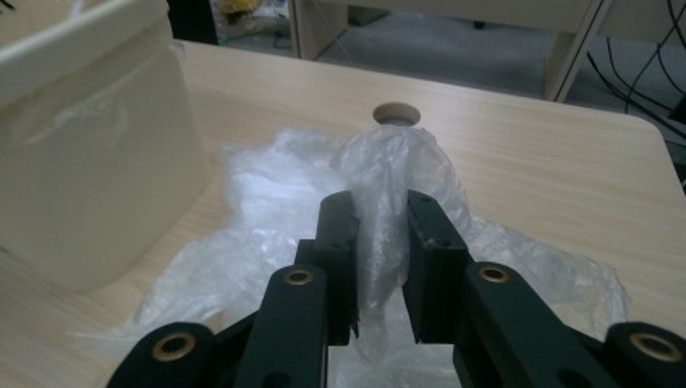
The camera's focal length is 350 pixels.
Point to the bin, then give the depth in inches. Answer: 89,152, 7.5 inches
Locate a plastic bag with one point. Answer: 387,194
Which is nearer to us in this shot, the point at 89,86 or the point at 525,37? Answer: The point at 89,86.
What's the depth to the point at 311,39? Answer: 70.9 inches.
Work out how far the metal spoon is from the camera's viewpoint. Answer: I'd need a view that shows the metal spoon, and this one doesn't.
